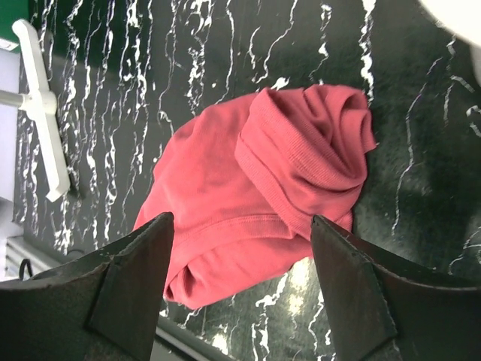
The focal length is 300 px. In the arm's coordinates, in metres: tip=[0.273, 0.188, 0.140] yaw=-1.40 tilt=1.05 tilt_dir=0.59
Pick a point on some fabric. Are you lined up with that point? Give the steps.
Fabric: pixel (267, 159)
Where the gripper would land if lowered straight down: (327, 211)
Gap right in the image ≈ -0.030 m
Gap up in the image ≈ 0.042 m
Image right, in the arm's axes = (cos(yaw), sin(yaw)) = (cos(-1.40), sin(-1.40)) = (0.170, -0.985)
Image up, in the arm's axes = (-sin(yaw), cos(yaw)) = (0.985, 0.170)
Move = gap right × image right + gap up × image up = -0.030 × (0.170, -0.985) + 0.042 × (0.985, 0.170) = (0.036, 0.037) m
New position = tip + move = (0.273, 0.188) + (0.036, 0.037) = (0.309, 0.225) m
Length of the move = √(0.036² + 0.037²) = 0.052 m
Lined up (within 0.02 m)? 0.052 ≥ 0.02, so no
